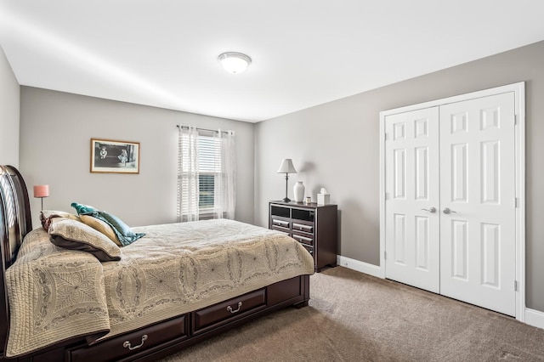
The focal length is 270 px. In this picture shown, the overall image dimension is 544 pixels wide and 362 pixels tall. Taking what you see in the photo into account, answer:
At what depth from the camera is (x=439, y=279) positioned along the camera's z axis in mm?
3084

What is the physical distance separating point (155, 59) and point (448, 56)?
3.04m

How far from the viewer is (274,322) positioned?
249 centimetres

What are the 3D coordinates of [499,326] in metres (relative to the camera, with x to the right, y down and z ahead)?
(2.05, 1.31, 2.41)

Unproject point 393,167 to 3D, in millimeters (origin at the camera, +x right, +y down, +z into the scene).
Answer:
(1598, -173, 3512)

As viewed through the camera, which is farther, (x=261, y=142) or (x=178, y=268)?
(x=261, y=142)

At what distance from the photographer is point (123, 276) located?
1.82 m

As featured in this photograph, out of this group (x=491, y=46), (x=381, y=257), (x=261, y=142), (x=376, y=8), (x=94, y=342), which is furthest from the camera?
(x=261, y=142)

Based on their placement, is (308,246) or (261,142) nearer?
(308,246)

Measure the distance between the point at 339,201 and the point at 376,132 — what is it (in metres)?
1.16

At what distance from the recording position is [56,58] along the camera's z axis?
2779 mm

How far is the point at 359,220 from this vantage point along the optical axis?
3.89 meters

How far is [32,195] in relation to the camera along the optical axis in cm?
359

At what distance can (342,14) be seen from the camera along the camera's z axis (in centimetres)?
206

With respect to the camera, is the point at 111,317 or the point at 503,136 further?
the point at 503,136

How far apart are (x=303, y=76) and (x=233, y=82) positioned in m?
0.89

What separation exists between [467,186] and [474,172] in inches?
6.7

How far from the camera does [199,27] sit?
2.23m

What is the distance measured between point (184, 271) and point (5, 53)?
9.34ft

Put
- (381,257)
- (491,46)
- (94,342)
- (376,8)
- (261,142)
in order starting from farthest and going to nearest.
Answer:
(261,142) → (381,257) → (491,46) → (376,8) → (94,342)

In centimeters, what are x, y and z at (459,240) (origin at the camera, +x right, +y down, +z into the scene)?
(206, 66, 294)

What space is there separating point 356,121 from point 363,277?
2216mm

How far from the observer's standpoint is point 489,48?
2.61 metres
